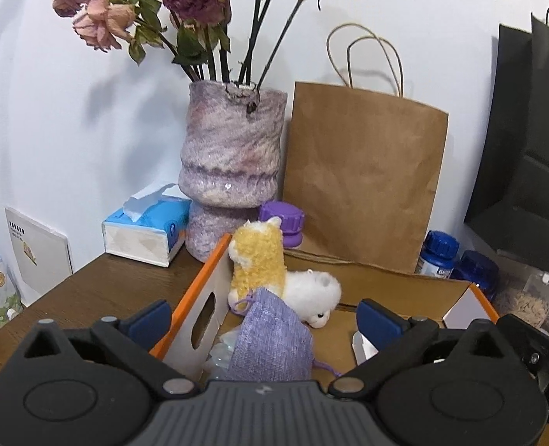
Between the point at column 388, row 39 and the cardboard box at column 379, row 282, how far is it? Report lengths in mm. 329
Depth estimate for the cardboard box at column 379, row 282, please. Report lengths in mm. 326
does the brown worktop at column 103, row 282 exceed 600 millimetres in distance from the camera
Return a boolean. False
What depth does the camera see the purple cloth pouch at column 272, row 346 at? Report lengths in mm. 207
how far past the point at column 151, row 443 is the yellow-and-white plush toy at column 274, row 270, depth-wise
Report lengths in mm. 247
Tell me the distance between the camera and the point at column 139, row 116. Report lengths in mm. 463
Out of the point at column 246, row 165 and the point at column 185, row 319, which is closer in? point at column 185, row 319
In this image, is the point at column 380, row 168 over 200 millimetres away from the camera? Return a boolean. True
